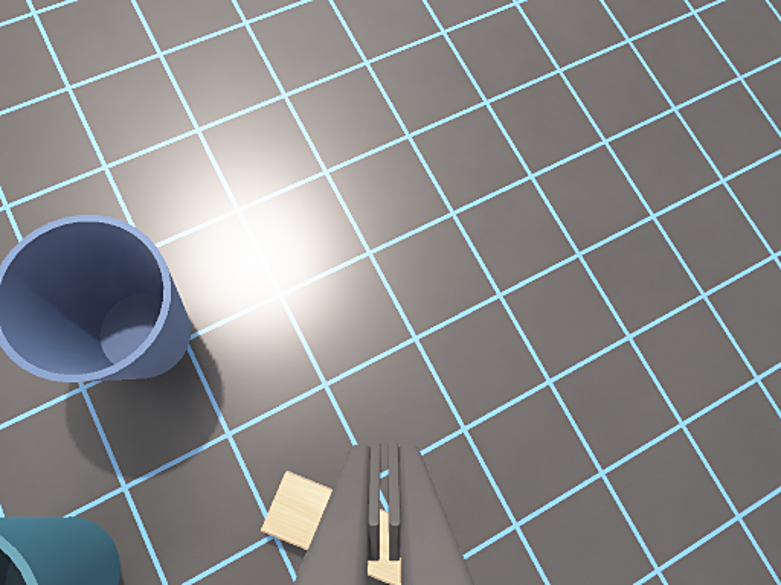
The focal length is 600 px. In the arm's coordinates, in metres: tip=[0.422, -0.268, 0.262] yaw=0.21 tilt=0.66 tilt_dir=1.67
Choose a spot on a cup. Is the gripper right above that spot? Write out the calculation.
Cup: at (90, 303)
Spot straight below the gripper: (352, 450)
Offset right in the picture ≈ -0.139 m
Offset up in the picture ≈ 0.074 m
Picture right, in the arm's axes = (cos(yaw), sin(yaw)) = (cos(0.21), sin(0.21)) = (0.978, 0.208)
Picture up, in the arm's axes = (-sin(yaw), cos(yaw)) = (-0.208, 0.978)
Move = offset right × picture right + offset up × picture up = -0.139 × (0.978, 0.208) + 0.074 × (-0.208, 0.978) = (-0.151, 0.043) m
New position = tip + move = (0.422, -0.268) + (-0.151, 0.043) = (0.271, -0.225) m
Distance to move = √((-0.151)² + 0.043²) = 0.157 m
Lined up (within 0.02 m)? 0.157 ≥ 0.02, so no
